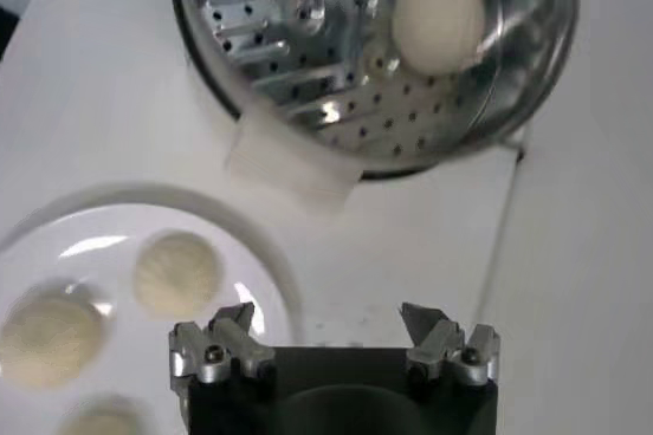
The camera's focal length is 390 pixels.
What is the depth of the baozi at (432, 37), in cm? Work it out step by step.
Real size ≈ 6.9 cm
Endpoints: (393, 37), (480, 37)
Size in pixels = 480 − 393 = 87 px
Depth = focal length × real size / size in pixels = 390 × 6.9 / 87 = 30.9 cm
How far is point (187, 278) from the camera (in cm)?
39.0
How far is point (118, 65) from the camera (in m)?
0.405
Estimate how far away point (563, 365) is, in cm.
53.2
